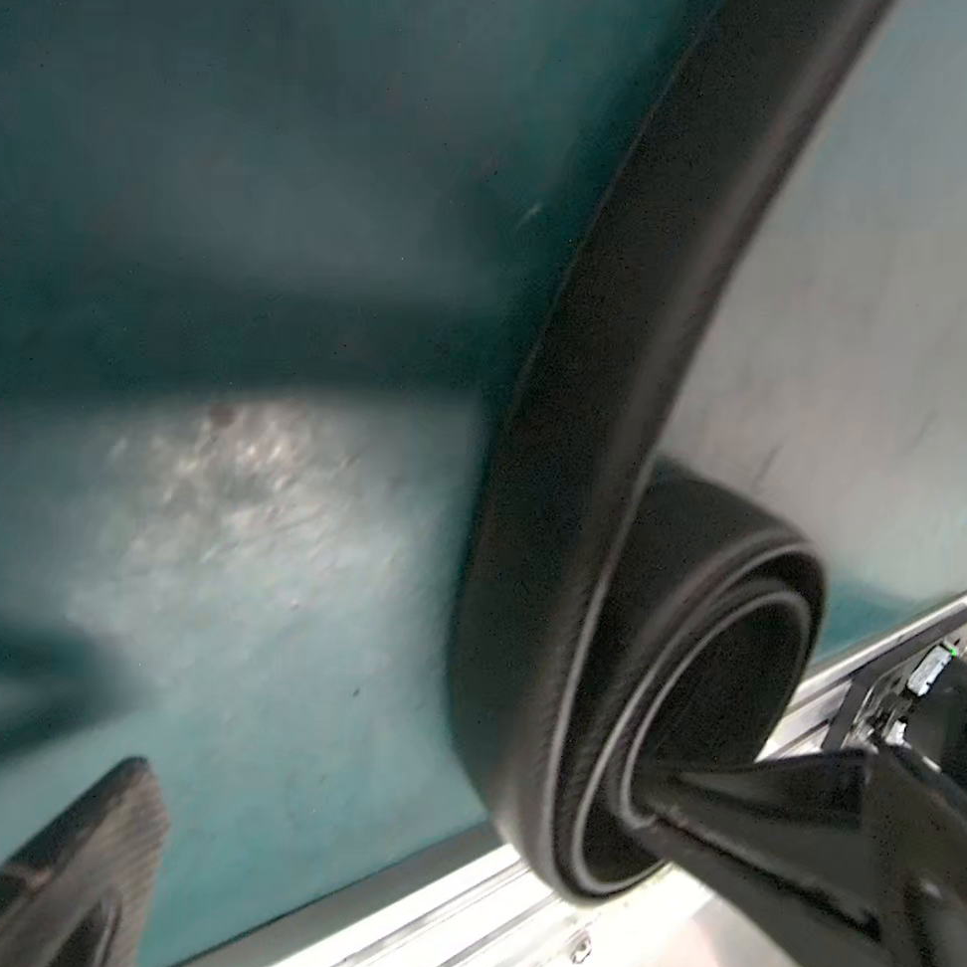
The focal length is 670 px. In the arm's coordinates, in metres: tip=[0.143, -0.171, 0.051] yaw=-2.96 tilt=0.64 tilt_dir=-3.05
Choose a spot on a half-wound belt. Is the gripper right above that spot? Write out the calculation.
Half-wound belt: at (533, 676)
Where the gripper would land: (356, 626)
Error right in the image: about 0.025 m
Error up in the image: about -0.009 m
Image right, in the arm's axes = (cos(yaw), sin(yaw)) = (cos(-2.96), sin(-2.96)) = (-0.984, -0.181)
Image up, in the arm's axes = (-sin(yaw), cos(yaw)) = (0.181, -0.984)
Move = error right * image right + error up * image up = 0.025 * (-0.984, -0.181) + (-0.009) * (0.181, -0.984) = (-0.026, 0.004) m
Target = tip + move = (0.143, -0.171) + (-0.026, 0.004) = (0.117, -0.167) m
Distance to move = sqrt((-0.026)^2 + 0.004^2) = 0.026 m
Lined up (within 0.02 m)? 0.026 >= 0.02, so no
